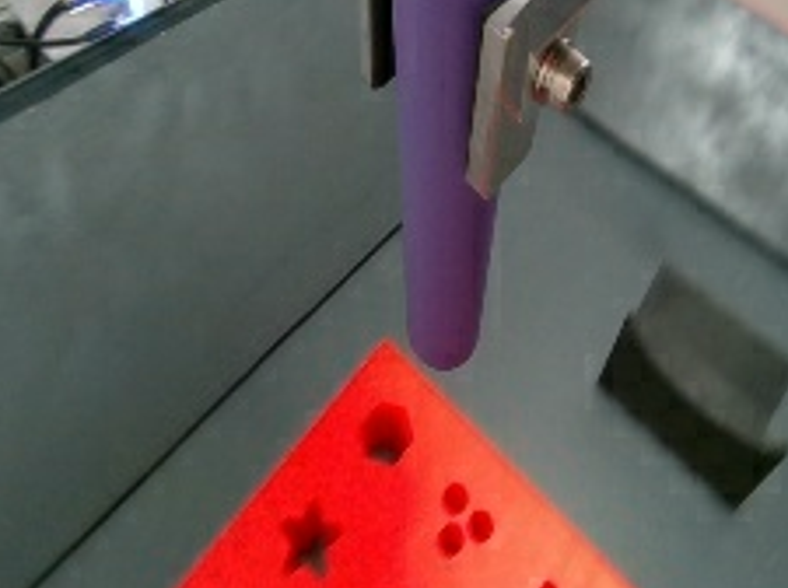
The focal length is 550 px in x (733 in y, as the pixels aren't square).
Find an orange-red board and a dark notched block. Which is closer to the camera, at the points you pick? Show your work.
Orange-red board: pixel (394, 509), depth ≈ 35.1 cm
Dark notched block: pixel (719, 369), depth ≈ 46.8 cm
Comparison: 35.1 < 46.8
Answer: orange-red board
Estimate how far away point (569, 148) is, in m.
0.622
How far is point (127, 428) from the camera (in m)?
0.393
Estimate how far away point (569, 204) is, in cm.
57.5
